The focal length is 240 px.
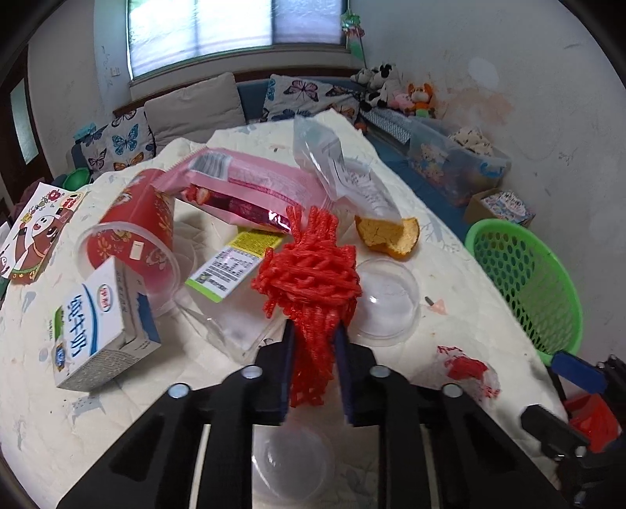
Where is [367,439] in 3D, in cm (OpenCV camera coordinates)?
(3.4, 10.6, 11.8)

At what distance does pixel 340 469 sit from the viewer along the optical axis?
10.5cm

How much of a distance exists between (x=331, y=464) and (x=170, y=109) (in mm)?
1634

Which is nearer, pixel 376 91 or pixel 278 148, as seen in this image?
pixel 278 148

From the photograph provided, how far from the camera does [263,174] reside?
144 millimetres

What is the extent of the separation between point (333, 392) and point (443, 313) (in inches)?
4.34

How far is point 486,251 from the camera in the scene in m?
0.356

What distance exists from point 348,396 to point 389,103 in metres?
1.569

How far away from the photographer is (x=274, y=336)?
165 mm

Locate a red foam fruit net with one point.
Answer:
(309, 282)

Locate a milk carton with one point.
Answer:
(102, 325)

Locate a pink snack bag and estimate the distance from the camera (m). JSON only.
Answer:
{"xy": [250, 188], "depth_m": 0.143}

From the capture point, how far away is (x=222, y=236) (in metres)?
0.235

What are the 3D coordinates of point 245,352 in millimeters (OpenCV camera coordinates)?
(-47, 60, 156)

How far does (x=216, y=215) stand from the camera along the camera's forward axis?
151 millimetres

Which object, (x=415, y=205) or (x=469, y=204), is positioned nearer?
(x=415, y=205)

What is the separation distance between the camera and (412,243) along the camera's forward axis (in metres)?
0.204

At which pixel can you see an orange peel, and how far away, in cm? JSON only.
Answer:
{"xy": [387, 235], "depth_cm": 21.0}

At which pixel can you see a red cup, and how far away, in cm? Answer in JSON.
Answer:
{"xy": [133, 231], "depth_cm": 12.3}

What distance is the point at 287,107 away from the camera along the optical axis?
3.940ft

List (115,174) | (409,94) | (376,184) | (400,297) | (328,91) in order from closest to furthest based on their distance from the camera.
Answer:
(400,297) → (376,184) → (115,174) → (409,94) → (328,91)

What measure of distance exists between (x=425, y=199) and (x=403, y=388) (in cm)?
90.6
